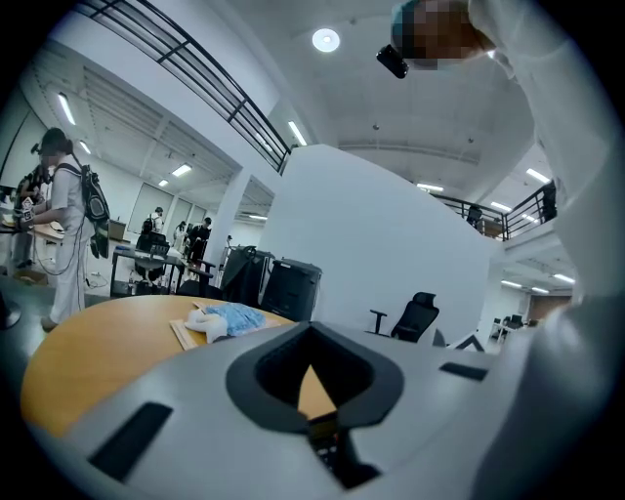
Which is farther away in this picture, the spot at pixel x=439, y=180 or the spot at pixel x=198, y=185?
spot at pixel x=439, y=180
Would you say the spot at pixel x=367, y=116 lies more than 6 m from where the camera is? Write 1 for yes and 0 for no.
0
Please compute the straight-line distance between the spot at pixel x=198, y=185 and the spot at pixel x=243, y=166. (Unit: metres) Just the number.
2.4
Is the spot at pixel x=243, y=166 nearer to the camera than the spot at pixel x=407, y=272, or the other way round?
spot at pixel x=407, y=272
Checking: how far is the spot at pixel x=428, y=312 from my camera right now in metres? Just the number.
1.3
What is the distance between the camera and the spot at pixel x=310, y=301 in metres? Just the number.
1.7
